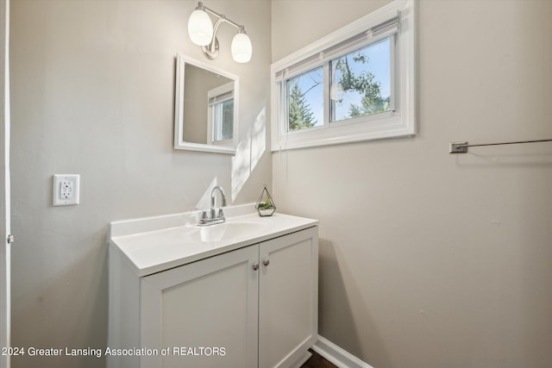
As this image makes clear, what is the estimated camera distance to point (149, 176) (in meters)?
1.14

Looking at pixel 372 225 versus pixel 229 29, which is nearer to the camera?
pixel 372 225

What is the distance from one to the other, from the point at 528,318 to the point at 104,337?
5.54 ft

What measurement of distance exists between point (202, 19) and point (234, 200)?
3.31ft

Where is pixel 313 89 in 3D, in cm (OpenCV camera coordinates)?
(25, -64, 154)

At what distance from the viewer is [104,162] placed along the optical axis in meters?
1.01

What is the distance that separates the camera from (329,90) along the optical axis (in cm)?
144

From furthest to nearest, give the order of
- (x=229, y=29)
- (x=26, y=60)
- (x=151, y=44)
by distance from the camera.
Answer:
(x=229, y=29) > (x=151, y=44) > (x=26, y=60)

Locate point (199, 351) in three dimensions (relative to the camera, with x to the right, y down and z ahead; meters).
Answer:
(-0.27, 0.60, 0.82)

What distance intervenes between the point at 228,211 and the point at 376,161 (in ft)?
3.01

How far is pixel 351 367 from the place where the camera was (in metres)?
1.28

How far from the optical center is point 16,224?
84 centimetres

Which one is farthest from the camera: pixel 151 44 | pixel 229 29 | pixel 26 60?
pixel 229 29

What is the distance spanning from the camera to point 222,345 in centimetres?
88

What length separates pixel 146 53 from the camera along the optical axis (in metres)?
1.12

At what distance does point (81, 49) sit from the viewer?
0.96 meters

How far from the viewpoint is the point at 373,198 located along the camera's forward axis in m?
1.20

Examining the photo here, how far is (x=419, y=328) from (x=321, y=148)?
1.04 meters

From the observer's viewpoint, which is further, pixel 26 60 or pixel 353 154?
pixel 353 154

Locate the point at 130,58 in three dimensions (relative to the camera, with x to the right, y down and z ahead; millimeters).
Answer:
(-681, -590, 1076)

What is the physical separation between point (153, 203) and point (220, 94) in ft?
2.47

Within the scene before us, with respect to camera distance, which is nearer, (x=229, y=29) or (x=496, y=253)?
(x=496, y=253)

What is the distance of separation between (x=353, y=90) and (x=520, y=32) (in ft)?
2.19
